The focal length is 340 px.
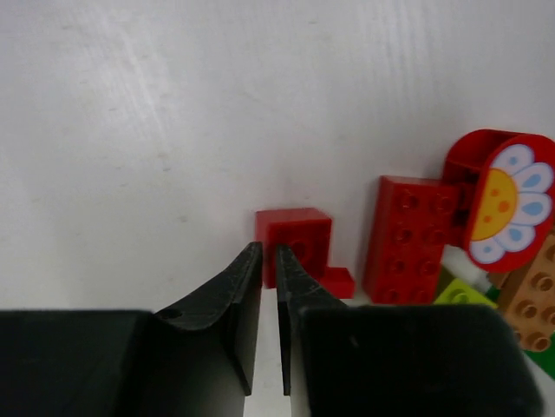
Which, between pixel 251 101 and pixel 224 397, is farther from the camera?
pixel 251 101

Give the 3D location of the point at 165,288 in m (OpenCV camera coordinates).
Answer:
(-0.062, 0.041, 0.183)

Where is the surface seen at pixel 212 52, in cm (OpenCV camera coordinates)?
(-3.0, -7.1, 14.9)

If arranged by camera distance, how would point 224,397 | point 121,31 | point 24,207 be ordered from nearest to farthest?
point 224,397 < point 121,31 < point 24,207

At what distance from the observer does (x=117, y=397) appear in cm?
2.9

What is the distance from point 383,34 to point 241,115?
0.073 m

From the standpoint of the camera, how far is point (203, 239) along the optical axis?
175mm

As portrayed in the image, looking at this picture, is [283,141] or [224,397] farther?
[283,141]

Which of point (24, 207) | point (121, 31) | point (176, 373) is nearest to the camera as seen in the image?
point (176, 373)

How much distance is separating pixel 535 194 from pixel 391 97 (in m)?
0.075

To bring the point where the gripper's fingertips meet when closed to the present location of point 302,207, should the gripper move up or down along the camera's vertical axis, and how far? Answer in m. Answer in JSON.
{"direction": "up", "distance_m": 0.019}

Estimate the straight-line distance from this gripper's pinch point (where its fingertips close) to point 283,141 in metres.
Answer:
0.053

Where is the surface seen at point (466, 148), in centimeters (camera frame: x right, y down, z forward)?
(8.9, -3.1, 16.1)

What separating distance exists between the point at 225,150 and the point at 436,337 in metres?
0.143

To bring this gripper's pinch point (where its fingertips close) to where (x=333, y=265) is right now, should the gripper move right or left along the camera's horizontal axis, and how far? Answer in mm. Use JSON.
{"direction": "right", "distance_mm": 35}

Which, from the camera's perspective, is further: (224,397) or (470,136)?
(470,136)

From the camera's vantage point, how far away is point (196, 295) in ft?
0.290

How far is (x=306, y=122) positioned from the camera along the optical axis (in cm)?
16.0

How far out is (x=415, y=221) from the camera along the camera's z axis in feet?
0.515

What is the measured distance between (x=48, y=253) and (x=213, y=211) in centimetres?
8.9

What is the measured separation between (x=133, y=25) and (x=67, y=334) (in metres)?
0.151

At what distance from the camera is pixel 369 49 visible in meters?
0.152

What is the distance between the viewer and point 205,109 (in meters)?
0.156

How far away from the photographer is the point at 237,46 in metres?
0.149

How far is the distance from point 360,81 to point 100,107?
120 mm

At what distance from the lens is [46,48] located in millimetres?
145

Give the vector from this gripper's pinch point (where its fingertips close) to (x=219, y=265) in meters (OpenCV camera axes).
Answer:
(-0.026, 0.011, 0.031)
